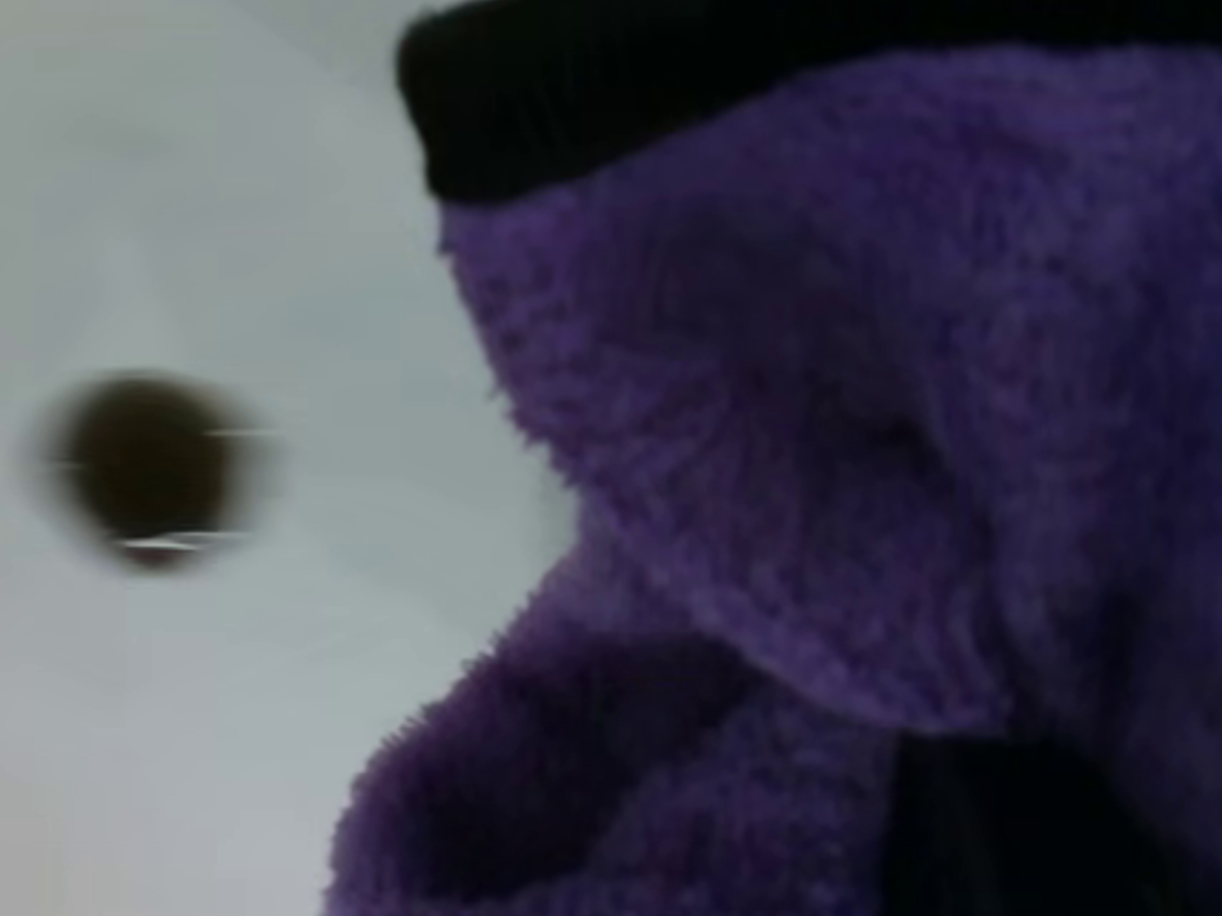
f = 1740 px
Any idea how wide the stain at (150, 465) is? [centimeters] approx. 2.7 cm
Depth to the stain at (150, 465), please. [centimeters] approx. 22.1 cm
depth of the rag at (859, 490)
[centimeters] approx. 11.0 cm
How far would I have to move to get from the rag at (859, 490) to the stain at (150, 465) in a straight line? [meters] approx. 0.126 m
